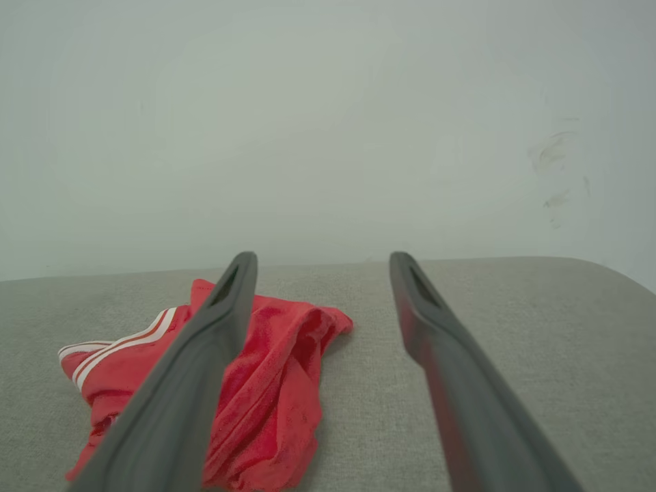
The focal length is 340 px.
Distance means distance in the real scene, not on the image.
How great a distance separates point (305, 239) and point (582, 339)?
1.599 feet

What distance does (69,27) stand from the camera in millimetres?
562

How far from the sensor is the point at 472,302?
1.237 ft

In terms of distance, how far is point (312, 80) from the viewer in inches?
22.67

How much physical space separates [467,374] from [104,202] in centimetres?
81.3

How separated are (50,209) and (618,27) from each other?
3.730 ft

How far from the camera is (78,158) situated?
0.657 m

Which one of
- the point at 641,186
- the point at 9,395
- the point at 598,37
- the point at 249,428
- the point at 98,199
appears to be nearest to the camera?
the point at 249,428

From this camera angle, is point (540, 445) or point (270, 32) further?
point (270, 32)

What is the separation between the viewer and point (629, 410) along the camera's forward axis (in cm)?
24.2

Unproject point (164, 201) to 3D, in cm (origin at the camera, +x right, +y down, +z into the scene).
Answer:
(-34.1, -9.3, 68.0)

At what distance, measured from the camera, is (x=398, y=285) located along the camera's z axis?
0.096m

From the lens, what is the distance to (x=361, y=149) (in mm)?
616

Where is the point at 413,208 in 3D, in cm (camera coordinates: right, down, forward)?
(16.5, -7.3, 65.3)

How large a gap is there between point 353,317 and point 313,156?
367 mm

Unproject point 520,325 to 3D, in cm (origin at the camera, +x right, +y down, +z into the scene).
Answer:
(19.2, 7.9, 33.4)

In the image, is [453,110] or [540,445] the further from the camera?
[453,110]

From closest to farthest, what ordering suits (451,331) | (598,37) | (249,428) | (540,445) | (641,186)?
(540,445), (451,331), (249,428), (598,37), (641,186)

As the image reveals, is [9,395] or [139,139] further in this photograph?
[139,139]

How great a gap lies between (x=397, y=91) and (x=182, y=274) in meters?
0.470

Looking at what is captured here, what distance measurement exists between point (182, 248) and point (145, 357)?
1.722ft

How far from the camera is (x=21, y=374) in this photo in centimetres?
31.0

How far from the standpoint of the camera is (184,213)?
68.7 cm
